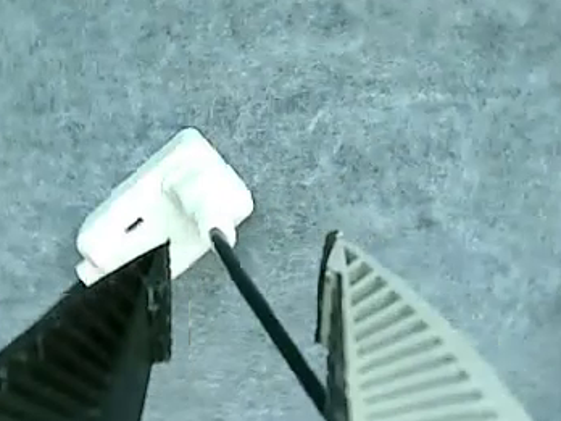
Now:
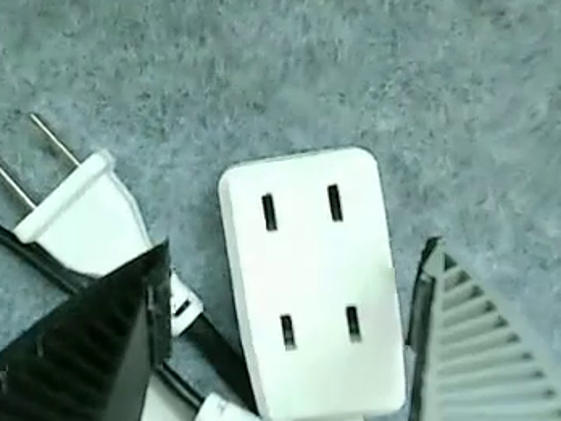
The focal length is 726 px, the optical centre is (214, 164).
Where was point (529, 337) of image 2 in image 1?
on the gripper
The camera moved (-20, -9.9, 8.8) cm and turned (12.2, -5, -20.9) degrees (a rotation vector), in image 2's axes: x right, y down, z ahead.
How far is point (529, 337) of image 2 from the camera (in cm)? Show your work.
In image 1: it moves with the camera, so can't triangulate
Depth by eye ≈ 10.2 cm
